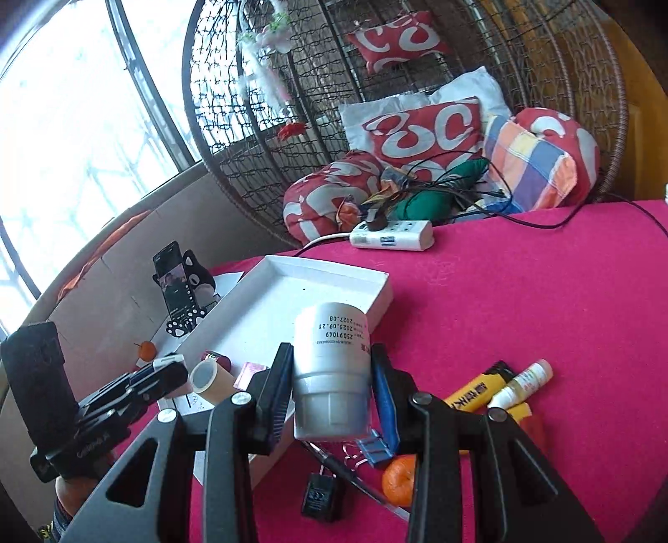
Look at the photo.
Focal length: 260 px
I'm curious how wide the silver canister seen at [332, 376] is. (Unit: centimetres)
roughly 3.2 centimetres

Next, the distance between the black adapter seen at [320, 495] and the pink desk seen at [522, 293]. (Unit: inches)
Roughly 11.0 inches in a straight line.

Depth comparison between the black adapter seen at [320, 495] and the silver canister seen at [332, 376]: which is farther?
The black adapter lies farther out.

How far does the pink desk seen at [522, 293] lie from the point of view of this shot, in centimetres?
That's 22.5 centimetres.

